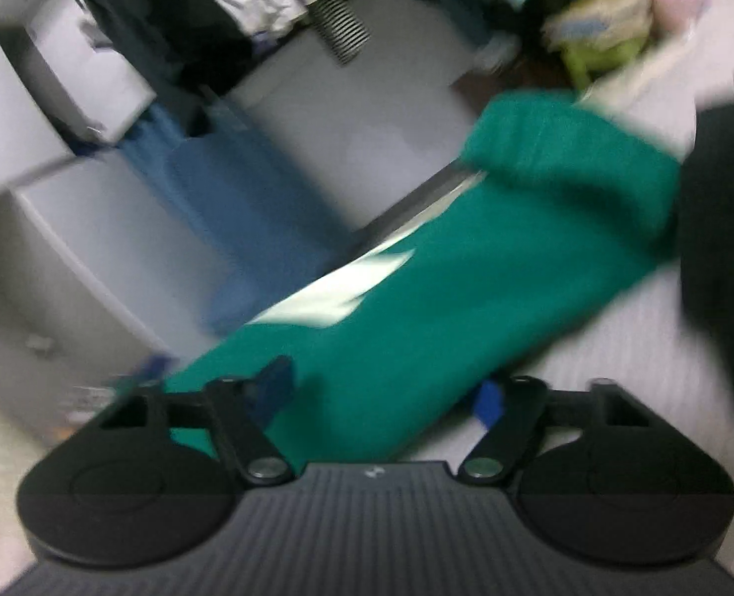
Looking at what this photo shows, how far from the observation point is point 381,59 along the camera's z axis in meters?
1.530

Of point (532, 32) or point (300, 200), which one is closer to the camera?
point (532, 32)

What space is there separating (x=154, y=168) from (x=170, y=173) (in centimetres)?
86.5

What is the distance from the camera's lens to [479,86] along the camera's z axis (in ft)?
4.572

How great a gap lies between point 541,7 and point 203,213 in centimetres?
135.0

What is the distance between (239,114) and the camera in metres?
1.409

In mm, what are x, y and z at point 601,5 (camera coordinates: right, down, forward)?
(733, -900, 672)

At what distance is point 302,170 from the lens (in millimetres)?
1737

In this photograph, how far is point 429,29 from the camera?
4.810ft

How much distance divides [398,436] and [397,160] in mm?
1852

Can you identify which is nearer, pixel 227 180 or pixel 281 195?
pixel 227 180

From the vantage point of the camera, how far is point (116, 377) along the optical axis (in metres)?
1.199

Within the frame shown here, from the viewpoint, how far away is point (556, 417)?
3.13 inches

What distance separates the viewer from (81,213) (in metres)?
1.039

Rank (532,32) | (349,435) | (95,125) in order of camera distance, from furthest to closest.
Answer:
1. (95,125)
2. (532,32)
3. (349,435)

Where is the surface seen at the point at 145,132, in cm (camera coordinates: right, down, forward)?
(-115.6, -83.6, 148.7)

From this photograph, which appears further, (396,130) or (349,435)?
(396,130)

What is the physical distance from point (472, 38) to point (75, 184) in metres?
1.862

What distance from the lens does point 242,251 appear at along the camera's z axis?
1.158 m

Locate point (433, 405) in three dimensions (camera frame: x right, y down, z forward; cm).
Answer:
(2.2, 3.7, 11.9)

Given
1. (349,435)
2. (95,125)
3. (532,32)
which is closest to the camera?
(349,435)

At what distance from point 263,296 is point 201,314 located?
40.0cm

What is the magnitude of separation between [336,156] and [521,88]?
3.162 ft
